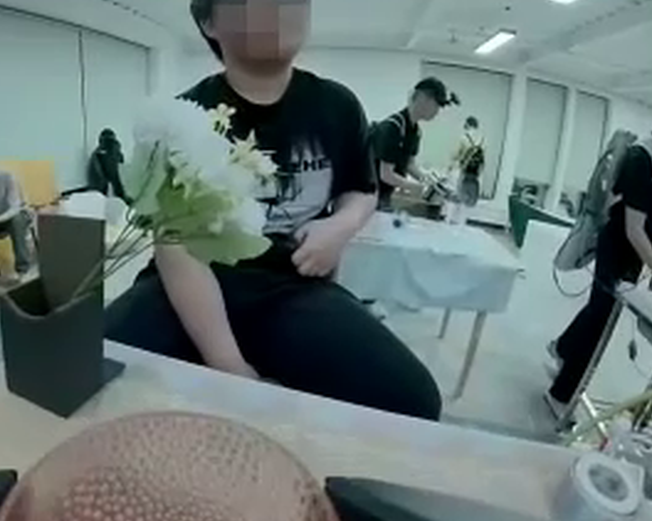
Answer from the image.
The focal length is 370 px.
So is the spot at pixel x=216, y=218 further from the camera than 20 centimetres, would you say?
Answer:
yes
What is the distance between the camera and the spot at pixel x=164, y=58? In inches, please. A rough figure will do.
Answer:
It's roughly 179 inches from the lens.
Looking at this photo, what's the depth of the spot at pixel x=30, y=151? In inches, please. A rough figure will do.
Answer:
Approximately 109 inches.
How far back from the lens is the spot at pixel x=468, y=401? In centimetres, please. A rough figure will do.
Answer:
About 184 centimetres.
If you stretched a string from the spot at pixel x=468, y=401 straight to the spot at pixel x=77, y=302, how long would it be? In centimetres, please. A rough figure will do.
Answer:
Around 194 centimetres, point to point.
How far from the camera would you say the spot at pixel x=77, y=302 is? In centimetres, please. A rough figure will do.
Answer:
Close to 23 centimetres.
